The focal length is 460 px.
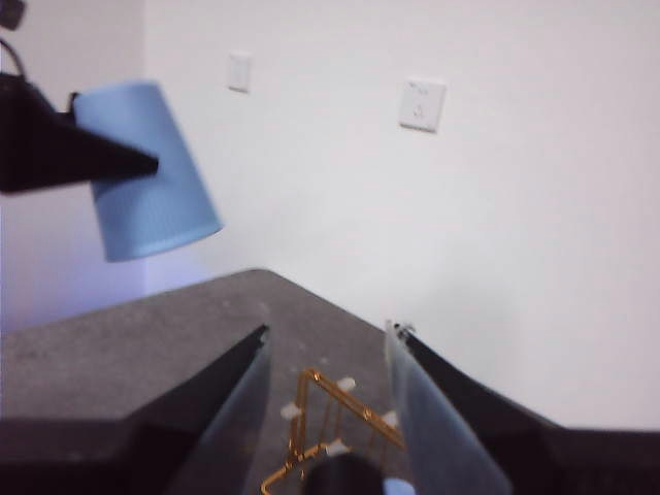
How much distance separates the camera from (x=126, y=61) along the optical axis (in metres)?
1.274

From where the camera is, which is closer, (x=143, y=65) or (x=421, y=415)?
(x=421, y=415)

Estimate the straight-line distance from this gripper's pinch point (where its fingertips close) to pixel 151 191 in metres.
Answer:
0.159

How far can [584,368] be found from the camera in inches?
31.32

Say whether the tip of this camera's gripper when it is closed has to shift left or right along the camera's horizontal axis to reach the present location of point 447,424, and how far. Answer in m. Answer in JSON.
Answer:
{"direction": "right", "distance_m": 0.021}

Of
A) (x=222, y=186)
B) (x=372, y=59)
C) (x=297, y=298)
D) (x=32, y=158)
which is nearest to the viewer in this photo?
(x=32, y=158)

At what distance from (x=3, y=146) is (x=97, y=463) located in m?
0.207

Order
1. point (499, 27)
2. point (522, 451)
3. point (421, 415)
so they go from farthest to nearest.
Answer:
1. point (499, 27)
2. point (421, 415)
3. point (522, 451)

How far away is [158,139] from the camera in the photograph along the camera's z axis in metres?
0.250

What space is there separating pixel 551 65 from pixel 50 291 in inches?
56.07

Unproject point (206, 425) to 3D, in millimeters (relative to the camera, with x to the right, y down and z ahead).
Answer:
(-22, 30, 79)

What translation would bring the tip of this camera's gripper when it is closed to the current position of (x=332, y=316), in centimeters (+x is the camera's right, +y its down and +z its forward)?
(-1.3, 13.6, 93.9)

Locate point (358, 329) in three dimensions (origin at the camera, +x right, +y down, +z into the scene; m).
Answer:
(0.045, 0.186, 1.035)

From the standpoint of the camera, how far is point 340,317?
107.3 cm

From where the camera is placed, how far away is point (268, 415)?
759 millimetres

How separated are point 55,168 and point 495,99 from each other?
719 mm

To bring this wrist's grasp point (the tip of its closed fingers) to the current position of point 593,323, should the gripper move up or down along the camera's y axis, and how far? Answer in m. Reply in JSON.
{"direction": "down", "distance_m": 0.102}

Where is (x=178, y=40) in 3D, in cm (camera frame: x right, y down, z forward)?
(-42.2, -54.4, 123.8)

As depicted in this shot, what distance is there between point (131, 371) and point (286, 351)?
0.914 ft

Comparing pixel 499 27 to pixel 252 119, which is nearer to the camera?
pixel 499 27

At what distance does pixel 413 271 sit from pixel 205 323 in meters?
0.445

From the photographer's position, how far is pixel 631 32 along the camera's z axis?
25.62 inches

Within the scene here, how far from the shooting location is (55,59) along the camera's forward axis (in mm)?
1172

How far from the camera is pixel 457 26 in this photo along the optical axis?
0.790m

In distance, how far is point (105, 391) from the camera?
29.71 inches

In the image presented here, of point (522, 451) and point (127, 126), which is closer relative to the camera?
point (522, 451)

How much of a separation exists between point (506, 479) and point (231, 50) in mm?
1206
